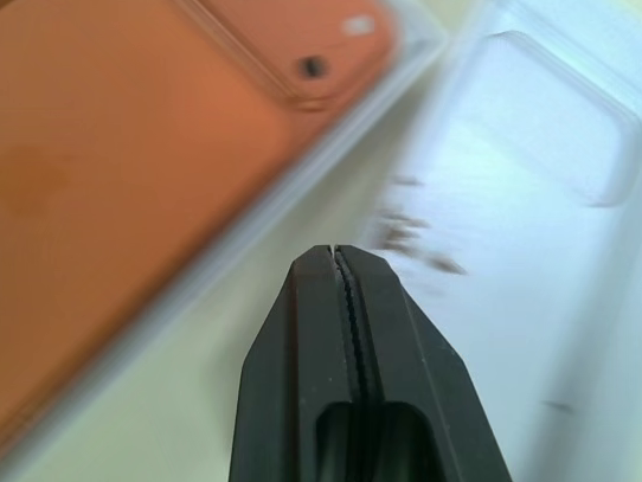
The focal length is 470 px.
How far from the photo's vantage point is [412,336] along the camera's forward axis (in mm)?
67

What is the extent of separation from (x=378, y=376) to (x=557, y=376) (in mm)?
145

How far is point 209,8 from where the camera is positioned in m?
0.13

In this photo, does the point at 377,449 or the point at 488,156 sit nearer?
the point at 377,449

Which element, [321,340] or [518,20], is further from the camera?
[518,20]

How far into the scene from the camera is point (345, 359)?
0.209 ft

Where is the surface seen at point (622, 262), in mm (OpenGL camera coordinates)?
(124, -9, -198)

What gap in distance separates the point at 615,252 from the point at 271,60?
16.2 centimetres

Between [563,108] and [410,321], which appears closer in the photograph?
[410,321]

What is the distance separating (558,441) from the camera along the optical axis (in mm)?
171

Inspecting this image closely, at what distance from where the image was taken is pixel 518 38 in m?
0.20

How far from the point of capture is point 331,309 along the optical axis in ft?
0.23

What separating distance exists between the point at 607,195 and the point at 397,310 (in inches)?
6.96

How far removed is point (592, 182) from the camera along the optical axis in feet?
0.67

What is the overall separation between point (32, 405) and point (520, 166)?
7.23 inches

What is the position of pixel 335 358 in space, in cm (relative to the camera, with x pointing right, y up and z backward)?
(0.2, -1.6, -6.4)

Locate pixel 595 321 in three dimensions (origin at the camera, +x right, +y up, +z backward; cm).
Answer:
(10.7, -3.1, -18.8)

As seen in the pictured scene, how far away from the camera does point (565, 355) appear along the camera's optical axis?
0.594 ft

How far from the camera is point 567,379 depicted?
0.586 ft
